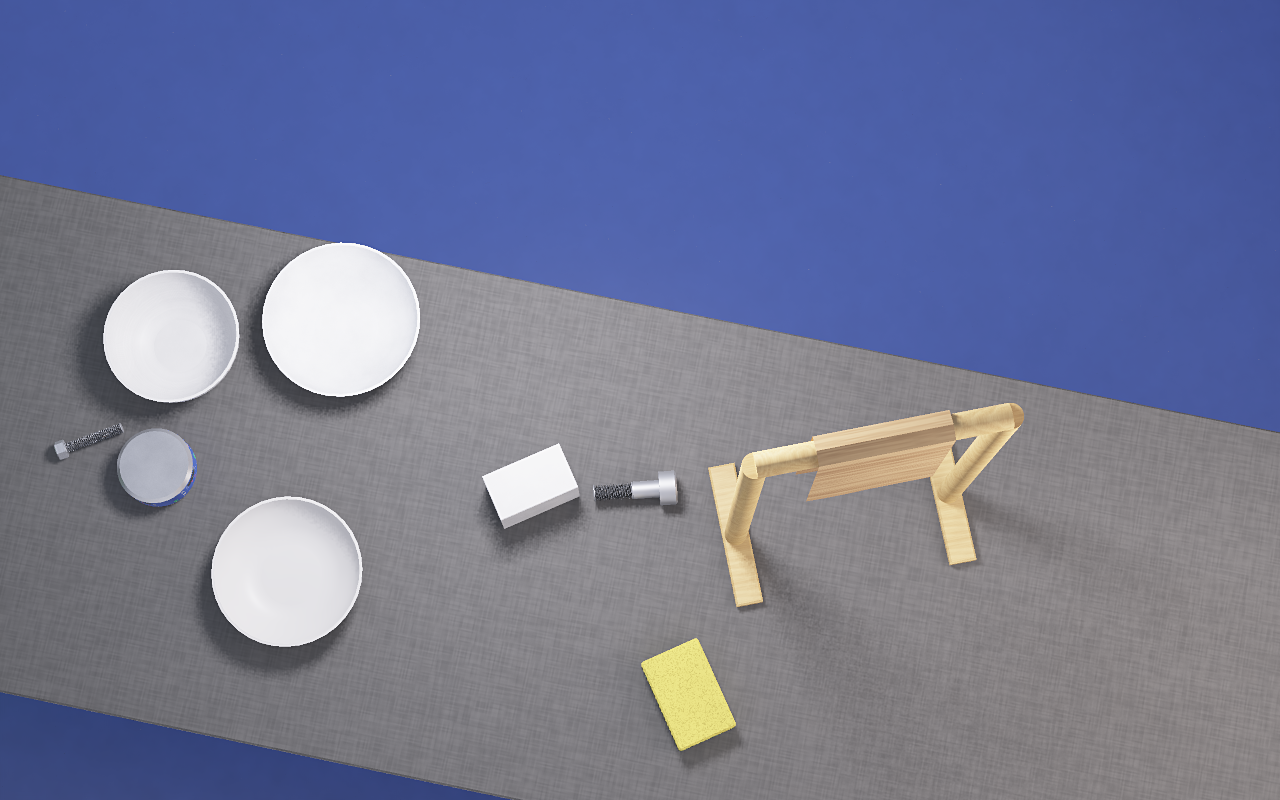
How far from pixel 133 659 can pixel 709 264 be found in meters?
1.152

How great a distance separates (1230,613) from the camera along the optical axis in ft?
8.653

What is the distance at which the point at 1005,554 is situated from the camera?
2651mm

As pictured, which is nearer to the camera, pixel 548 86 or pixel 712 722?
pixel 712 722

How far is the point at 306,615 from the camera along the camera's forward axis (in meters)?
2.631

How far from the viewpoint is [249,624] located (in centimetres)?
261.2

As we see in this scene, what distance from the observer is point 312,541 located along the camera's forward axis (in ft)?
8.692

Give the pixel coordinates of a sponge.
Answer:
(688, 694)

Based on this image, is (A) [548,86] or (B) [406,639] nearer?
(B) [406,639]

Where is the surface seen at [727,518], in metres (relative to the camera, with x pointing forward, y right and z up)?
(2.647, 0.098, -0.133)

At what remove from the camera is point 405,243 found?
343.9 centimetres

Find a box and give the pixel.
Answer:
(531, 486)

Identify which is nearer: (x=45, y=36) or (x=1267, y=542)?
(x=1267, y=542)

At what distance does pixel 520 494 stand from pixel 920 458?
0.533m

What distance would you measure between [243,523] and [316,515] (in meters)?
0.081

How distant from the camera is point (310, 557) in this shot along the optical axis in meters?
2.646

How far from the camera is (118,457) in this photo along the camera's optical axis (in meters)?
2.641

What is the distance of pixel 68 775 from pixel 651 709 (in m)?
1.069

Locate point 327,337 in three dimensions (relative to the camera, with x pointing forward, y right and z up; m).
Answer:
(2.695, -0.357, 0.071)
